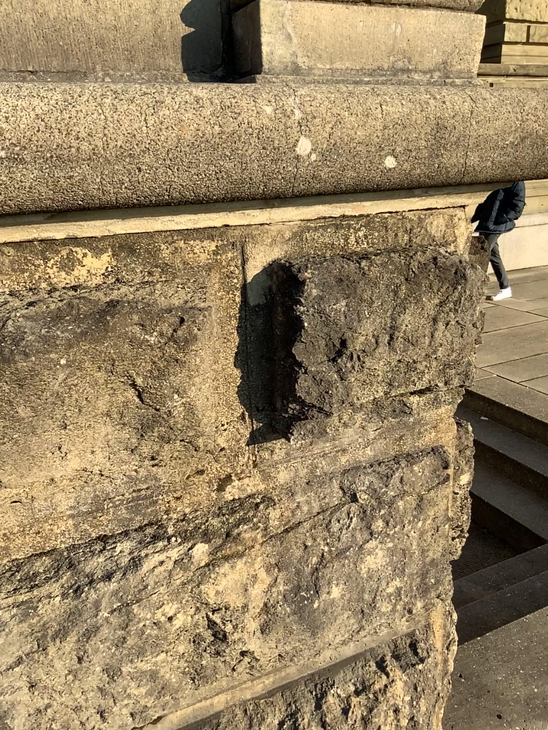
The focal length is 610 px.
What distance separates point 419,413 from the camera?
119 centimetres

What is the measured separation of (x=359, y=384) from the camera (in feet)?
3.37

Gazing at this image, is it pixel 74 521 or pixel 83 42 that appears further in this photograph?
pixel 74 521

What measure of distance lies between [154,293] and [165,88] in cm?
27

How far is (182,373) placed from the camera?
857 millimetres

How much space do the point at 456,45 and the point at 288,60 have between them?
0.32 metres

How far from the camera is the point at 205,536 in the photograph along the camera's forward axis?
3.36ft

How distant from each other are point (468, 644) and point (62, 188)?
2.16m

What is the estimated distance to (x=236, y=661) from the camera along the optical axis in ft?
3.60

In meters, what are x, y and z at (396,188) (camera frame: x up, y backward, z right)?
(0.27, -0.98, 0.20)

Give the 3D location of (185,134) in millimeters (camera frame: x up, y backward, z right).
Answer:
(274, -743, -107)

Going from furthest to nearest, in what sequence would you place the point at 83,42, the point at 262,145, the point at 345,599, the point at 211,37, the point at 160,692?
the point at 345,599
the point at 160,692
the point at 211,37
the point at 83,42
the point at 262,145

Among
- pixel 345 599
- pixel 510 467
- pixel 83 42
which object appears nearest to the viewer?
pixel 83 42

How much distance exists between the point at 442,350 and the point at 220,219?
1.50 feet

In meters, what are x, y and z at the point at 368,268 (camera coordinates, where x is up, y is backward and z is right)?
(0.14, -0.99, 0.15)

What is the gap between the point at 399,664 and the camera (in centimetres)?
131

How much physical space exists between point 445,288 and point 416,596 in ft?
2.16

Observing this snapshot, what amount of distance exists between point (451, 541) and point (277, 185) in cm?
99

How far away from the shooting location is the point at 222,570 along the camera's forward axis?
102 centimetres

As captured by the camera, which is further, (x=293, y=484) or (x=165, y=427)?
(x=293, y=484)

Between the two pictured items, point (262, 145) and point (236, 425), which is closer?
point (262, 145)

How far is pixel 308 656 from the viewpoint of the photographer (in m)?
1.18

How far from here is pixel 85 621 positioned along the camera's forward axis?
913mm
